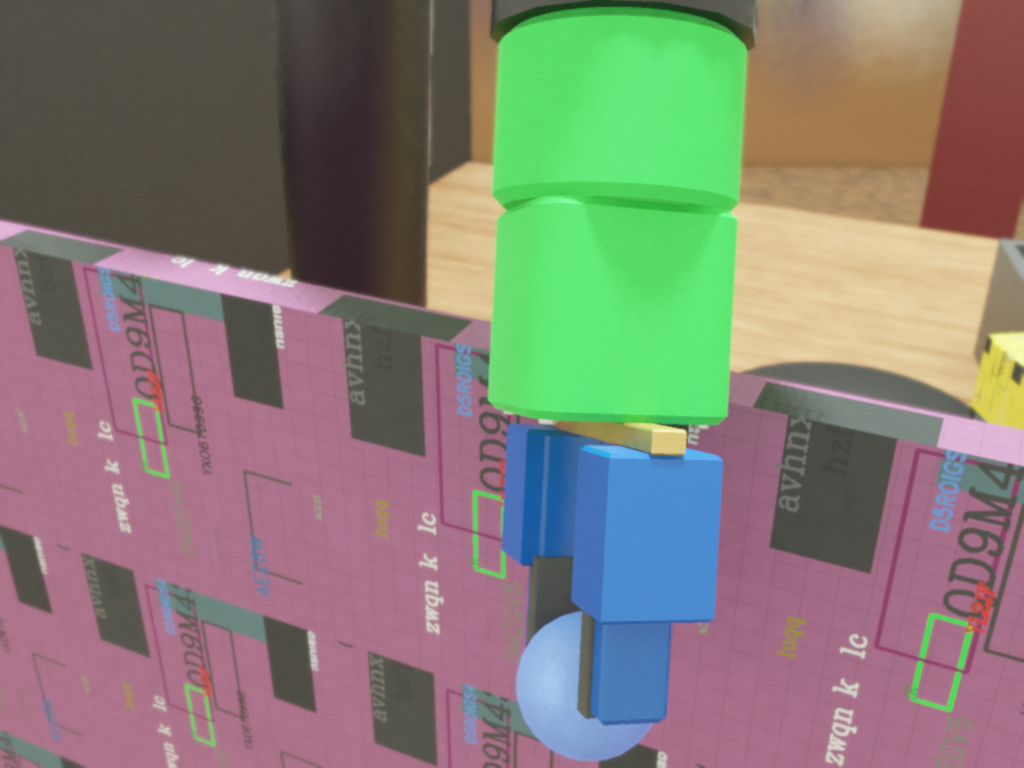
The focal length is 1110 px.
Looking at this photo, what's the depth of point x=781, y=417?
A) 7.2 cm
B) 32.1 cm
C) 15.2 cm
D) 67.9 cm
B)
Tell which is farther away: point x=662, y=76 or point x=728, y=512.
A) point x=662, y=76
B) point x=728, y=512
B)
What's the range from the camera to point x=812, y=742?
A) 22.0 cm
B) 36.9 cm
B)
